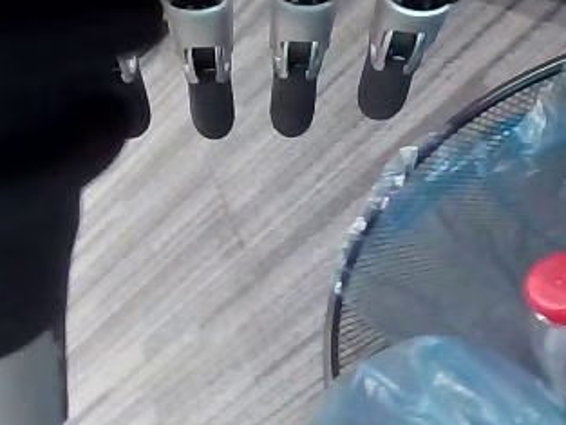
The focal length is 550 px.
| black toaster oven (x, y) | not in the image |
